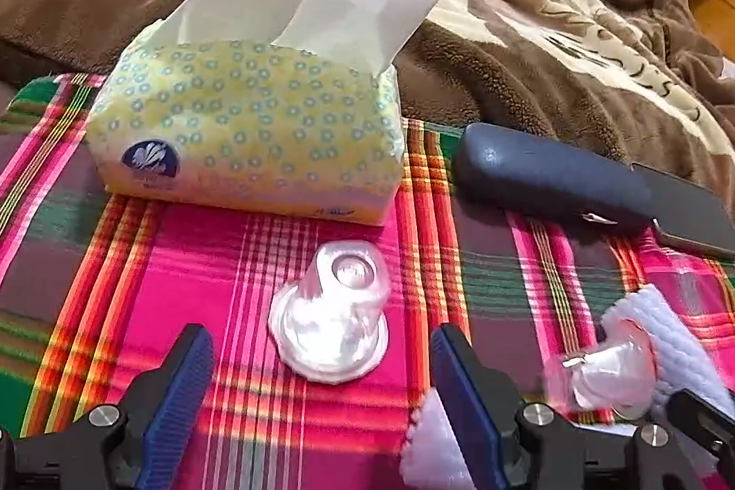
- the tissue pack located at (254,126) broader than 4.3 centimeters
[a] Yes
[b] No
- [a]
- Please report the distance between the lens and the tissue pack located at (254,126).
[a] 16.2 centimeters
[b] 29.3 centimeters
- [a]
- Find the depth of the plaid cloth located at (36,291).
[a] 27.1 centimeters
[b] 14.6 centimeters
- [b]
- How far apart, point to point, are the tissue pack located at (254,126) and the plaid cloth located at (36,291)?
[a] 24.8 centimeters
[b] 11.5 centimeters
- [b]
